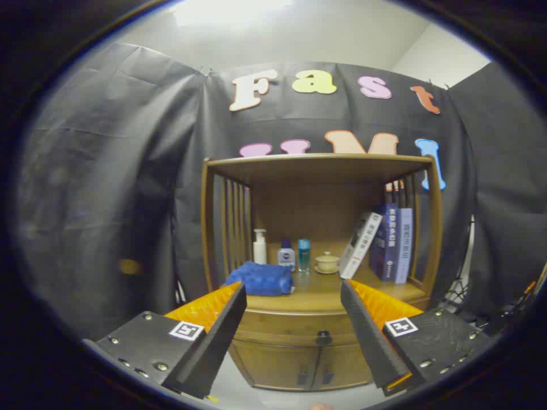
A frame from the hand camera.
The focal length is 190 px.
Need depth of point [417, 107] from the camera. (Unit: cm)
66.3
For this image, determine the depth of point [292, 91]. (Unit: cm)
78.6
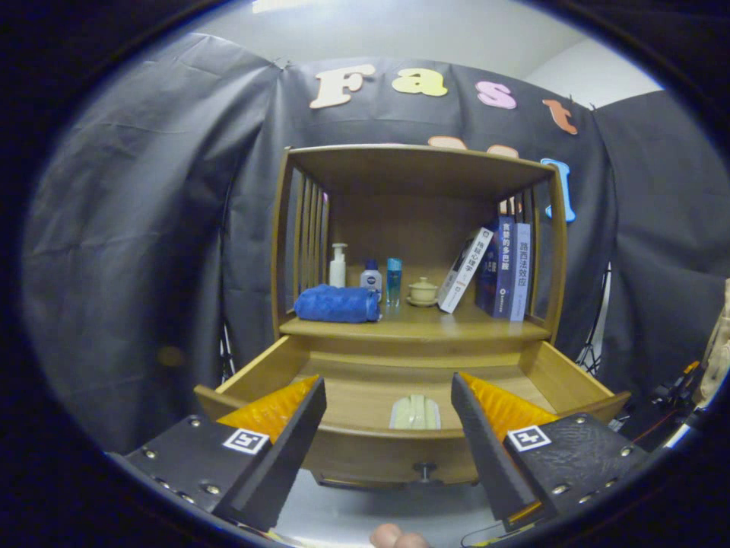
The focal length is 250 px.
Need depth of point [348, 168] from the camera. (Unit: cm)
52.1
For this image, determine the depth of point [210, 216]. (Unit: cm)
70.2
